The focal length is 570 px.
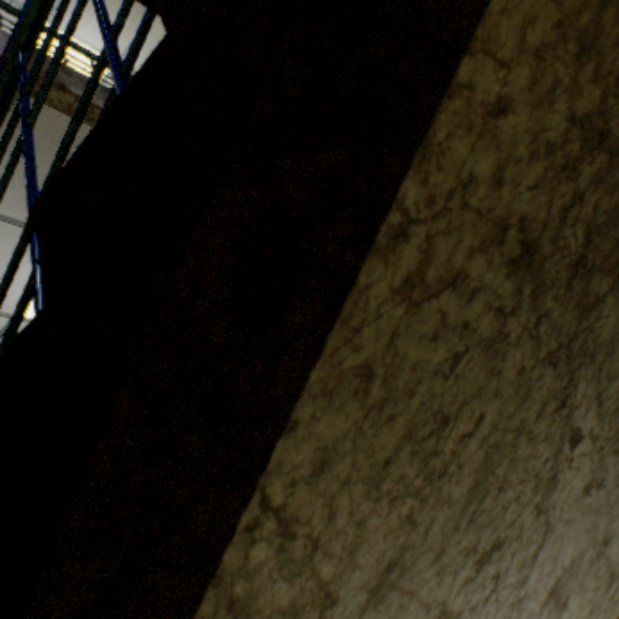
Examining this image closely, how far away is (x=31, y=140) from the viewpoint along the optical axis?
1.04 m

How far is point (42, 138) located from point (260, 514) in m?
3.25

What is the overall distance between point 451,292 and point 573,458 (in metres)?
0.80

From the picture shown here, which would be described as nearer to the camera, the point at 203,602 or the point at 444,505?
the point at 203,602

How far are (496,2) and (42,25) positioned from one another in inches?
42.4

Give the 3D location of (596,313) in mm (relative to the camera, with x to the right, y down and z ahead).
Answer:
(523, -5, 1193)

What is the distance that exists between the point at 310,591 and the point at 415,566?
0.28 metres

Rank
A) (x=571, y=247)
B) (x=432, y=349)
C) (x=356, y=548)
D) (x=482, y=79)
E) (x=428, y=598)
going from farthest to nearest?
(x=428, y=598) → (x=571, y=247) → (x=356, y=548) → (x=432, y=349) → (x=482, y=79)

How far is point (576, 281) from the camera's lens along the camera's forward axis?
1.07 m

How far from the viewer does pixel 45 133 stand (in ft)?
10.5

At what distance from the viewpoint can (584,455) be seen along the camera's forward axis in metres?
1.47

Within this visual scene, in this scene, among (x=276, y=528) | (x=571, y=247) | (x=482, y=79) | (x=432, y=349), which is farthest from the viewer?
(x=571, y=247)

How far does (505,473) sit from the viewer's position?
3.91 ft

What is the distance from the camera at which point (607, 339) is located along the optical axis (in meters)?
1.28

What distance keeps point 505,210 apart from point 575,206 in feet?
0.66

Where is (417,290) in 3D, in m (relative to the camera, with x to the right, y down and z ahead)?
(0.13, -0.03, 0.75)

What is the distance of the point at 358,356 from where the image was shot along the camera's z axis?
28.5 inches

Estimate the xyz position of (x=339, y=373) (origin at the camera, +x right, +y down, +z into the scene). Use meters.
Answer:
(0.03, 0.07, 0.71)

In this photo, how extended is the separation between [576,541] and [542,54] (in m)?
1.37

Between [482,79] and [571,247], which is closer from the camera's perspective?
[482,79]

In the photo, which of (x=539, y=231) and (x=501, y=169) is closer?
(x=501, y=169)

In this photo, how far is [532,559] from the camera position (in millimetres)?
1506

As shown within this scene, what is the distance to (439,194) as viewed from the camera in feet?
2.31
